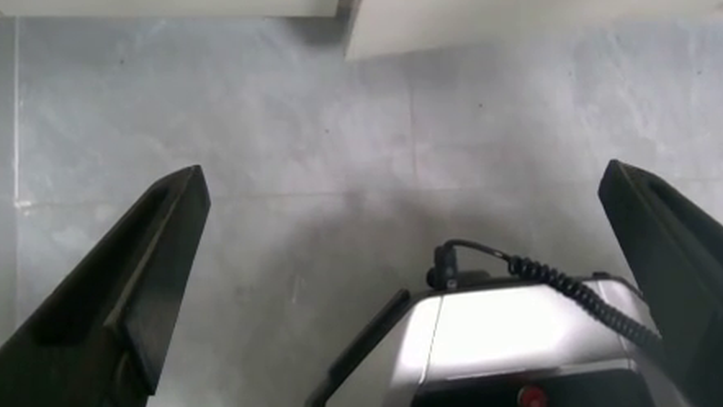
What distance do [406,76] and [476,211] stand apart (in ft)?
0.746

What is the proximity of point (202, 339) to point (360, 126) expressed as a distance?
0.369 m

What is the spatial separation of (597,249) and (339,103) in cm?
44.9

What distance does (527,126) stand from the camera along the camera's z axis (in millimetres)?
814

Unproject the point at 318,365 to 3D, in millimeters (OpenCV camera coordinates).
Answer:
(-60, 222, 733)

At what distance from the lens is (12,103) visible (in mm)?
695

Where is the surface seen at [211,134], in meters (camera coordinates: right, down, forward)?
(-0.209, -0.096, 0.744)

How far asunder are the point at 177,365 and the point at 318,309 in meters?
0.200

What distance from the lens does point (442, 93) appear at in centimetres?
80.0

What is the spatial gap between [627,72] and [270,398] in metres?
0.751

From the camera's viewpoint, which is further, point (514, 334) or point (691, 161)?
point (691, 161)

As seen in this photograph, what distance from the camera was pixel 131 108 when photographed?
72.7 cm

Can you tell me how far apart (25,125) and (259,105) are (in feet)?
1.000

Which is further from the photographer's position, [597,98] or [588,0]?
[597,98]

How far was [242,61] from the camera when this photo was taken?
0.759 meters

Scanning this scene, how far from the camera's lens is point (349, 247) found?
29.83 inches

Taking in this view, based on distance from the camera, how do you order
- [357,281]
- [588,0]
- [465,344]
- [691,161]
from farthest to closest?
1. [691,161]
2. [357,281]
3. [588,0]
4. [465,344]

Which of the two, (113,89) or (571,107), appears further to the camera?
(571,107)

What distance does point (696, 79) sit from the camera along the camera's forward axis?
89.7 centimetres

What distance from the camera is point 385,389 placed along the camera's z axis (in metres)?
0.514

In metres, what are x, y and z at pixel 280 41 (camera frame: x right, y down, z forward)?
(-0.117, -0.234, 0.770)

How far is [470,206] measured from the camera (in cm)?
78.6

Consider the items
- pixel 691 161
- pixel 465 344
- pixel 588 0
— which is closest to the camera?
pixel 465 344
